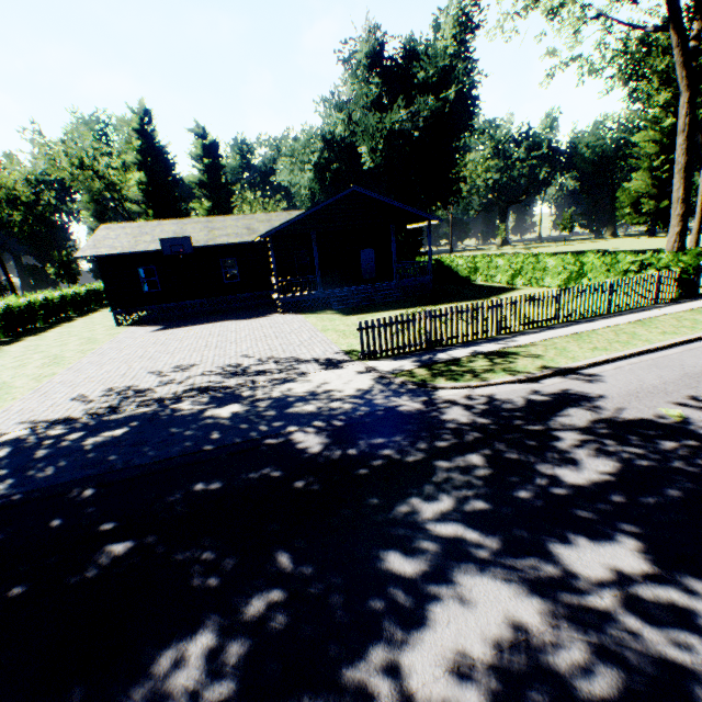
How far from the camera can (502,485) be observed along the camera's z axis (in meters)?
4.92

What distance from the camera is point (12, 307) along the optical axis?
23891mm

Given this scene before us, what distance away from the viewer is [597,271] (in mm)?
16969

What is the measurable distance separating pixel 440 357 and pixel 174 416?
23.5 ft

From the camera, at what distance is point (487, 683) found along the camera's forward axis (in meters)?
2.78

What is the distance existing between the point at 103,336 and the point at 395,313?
1646 cm

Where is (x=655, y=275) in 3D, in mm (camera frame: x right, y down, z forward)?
(11910, -2940, 13734)

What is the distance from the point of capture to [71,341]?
63.2 feet

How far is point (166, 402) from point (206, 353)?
186 inches

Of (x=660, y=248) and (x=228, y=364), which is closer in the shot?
(x=228, y=364)

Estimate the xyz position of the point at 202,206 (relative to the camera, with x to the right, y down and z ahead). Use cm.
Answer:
(-2343, -2274, 5534)

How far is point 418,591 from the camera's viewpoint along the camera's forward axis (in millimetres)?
3555

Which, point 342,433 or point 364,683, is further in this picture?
point 342,433

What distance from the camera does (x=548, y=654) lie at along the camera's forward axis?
115 inches

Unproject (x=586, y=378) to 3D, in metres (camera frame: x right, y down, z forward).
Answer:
(5.41, 0.64, 8.08)

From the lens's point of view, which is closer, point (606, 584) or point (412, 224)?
point (606, 584)

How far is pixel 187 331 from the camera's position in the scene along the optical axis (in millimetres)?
18656

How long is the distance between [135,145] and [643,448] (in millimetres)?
60509

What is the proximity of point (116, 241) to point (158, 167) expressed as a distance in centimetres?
3283

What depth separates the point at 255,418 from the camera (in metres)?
7.65

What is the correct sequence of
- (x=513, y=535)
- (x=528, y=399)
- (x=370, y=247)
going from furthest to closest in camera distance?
(x=370, y=247), (x=528, y=399), (x=513, y=535)

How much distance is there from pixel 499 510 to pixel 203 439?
546 cm

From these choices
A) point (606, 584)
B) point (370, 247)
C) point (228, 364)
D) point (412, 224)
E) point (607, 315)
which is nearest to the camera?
point (606, 584)
